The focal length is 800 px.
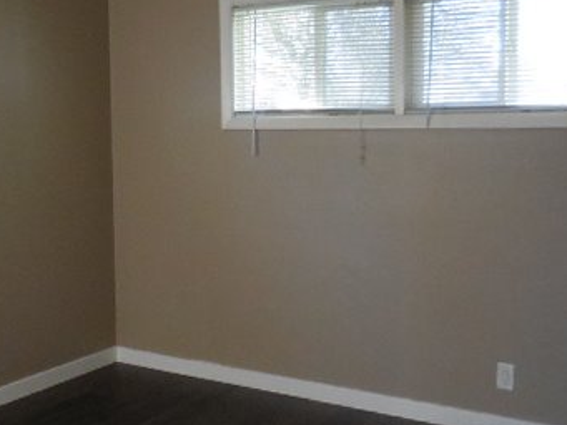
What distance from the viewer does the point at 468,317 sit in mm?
3737

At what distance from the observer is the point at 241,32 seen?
4.21 m

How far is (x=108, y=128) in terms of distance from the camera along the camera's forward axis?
183 inches

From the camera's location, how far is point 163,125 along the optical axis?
4497 mm

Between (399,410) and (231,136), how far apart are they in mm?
1644

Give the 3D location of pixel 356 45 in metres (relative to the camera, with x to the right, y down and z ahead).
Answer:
(0.36, -0.82, 3.89)

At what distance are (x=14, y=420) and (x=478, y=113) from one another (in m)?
2.64

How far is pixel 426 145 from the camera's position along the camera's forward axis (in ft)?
12.3

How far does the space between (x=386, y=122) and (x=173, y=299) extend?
5.42 ft

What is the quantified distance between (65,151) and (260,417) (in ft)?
5.88

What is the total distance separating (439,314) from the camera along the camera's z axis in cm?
381

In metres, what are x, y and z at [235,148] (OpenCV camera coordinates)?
(-0.26, -0.35, 4.27)

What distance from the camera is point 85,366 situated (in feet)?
15.1

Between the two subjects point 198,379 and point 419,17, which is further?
point 198,379

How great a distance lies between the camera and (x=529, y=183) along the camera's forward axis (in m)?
3.51

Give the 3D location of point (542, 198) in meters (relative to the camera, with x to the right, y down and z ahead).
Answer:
(1.11, -0.06, 3.49)

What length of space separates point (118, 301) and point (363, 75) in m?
2.05

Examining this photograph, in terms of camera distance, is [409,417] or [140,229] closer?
[409,417]

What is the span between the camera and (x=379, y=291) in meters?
3.93

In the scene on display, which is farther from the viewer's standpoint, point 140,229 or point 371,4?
point 140,229

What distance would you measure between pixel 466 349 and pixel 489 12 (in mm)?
1535
